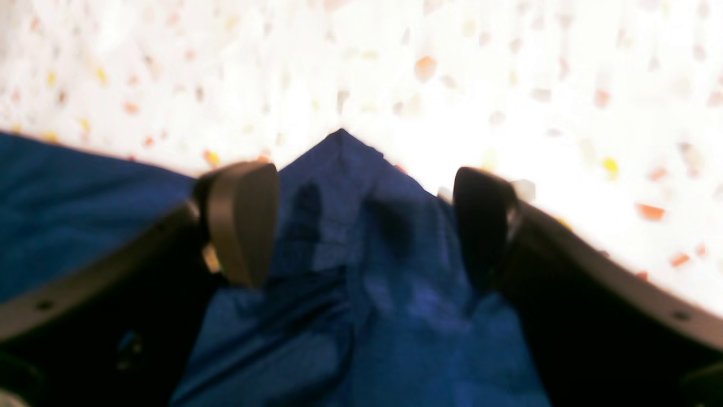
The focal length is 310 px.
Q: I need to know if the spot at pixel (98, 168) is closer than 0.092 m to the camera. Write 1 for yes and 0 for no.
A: 0
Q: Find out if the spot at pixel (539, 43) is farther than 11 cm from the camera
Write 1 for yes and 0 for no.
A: 1
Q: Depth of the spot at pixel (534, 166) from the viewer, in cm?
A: Its depth is about 15.6 cm.
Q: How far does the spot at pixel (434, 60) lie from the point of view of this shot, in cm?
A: Close to 16.1 cm.
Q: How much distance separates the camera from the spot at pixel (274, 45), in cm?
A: I'd estimate 17.7 cm.
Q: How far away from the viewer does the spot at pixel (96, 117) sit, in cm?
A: 20.4 cm.
